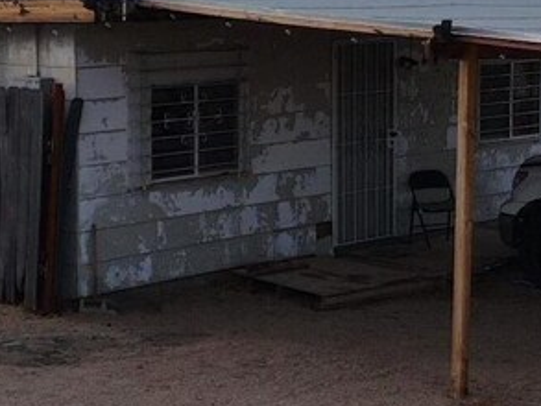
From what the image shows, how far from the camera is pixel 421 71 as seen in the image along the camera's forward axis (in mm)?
14741

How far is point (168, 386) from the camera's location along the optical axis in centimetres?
957

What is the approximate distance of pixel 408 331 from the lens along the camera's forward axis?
11.2 meters

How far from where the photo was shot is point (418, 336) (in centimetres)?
1098

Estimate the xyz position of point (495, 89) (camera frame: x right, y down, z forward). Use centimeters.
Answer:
(246, -124, 1583)

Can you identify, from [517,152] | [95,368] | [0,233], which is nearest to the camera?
[95,368]

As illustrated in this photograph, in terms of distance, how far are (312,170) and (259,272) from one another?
1.34 meters

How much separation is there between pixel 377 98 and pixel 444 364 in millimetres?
4726

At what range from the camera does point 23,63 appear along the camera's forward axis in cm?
1199

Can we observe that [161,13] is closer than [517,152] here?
Yes

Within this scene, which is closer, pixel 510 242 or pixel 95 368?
pixel 95 368

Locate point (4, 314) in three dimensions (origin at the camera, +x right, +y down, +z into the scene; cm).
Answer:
(-214, 90, 1176)

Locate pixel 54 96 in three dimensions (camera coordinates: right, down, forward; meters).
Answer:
(-1.71, -0.84, 11.46)

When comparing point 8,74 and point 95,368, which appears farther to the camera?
point 8,74

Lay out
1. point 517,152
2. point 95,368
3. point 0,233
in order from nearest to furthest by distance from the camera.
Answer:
point 95,368 → point 0,233 → point 517,152

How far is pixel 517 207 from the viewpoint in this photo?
12761mm

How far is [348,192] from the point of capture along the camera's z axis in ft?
46.3

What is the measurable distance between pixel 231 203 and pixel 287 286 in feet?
3.61

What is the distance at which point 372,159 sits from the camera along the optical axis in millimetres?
14375

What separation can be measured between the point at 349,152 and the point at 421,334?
3.42 m

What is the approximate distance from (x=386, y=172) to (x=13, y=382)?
5866mm

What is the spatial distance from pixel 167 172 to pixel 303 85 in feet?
5.90

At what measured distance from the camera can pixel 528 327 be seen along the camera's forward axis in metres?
11.4
